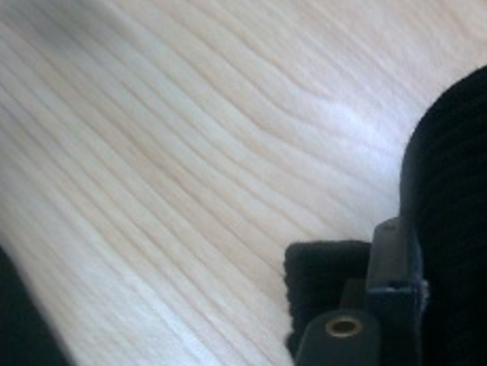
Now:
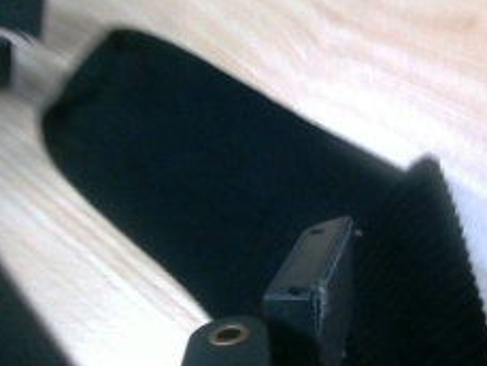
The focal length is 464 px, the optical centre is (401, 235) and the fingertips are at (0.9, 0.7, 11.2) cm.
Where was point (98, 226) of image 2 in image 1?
[171, 262]
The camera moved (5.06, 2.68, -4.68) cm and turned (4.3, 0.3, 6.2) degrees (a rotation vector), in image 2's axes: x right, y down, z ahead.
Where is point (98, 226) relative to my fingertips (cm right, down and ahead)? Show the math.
Match in image 1: (171, 262)
Lens distortion: small
Corrected for the turn = (171, 262) rotated by (-4.3, -0.3, -6.2) degrees = (172, 322)
Disparity in y = 322 − 226 = 96 px
Pixels from centre = 322 − 235 = 87 px
Depth = (focal length × move down − pixels from centre × move ahead) ÷ disparity = (464 × 2.68 − 87 × (-4.68)) ÷ 96 = (1243.52 − (-407.16)) ÷ 96 = 1650.68 ÷ 96 = 17.2 cm
Right of the camera = (x − centre x) × depth ÷ focal length = (98 − 401) × 17.2 ÷ 464 = -11.2 cm
Down from the camera = (y − centre y) × depth ÷ focal length = (226 − 235) × 17.2 ÷ 464 = -0.3 cm
Offset = (right, down, depth) − fingertips = (-11.2, -0.3, 17.2) − (0.9, 0.7, 11.2) = (-12.1, -1.0, 6.0) cm
Would the fingertips close on that exact spot? no
